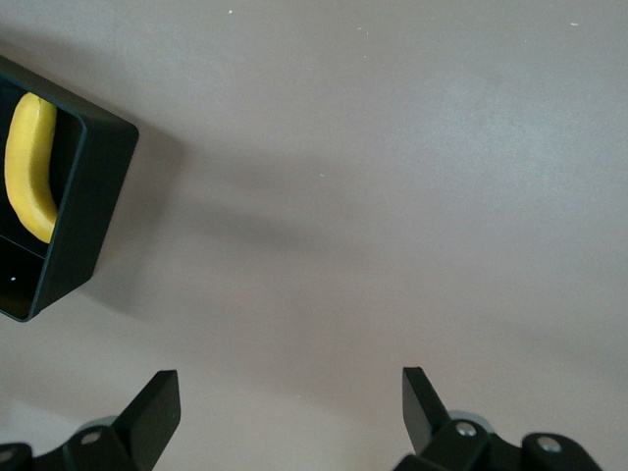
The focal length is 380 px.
If I want the jaws centered on the banana vertically in the wrist view, how far up or down do I go?
1. up 14.5 cm
2. down 14.5 cm
Answer:
1
In gripper-forward terms, how far away is the banana from the tips?
1. 26.9 cm
2. 41.0 cm
Answer:
1
Which way should the end effector shift to line up with the banana, left or right?
1. left
2. right
Answer:
1
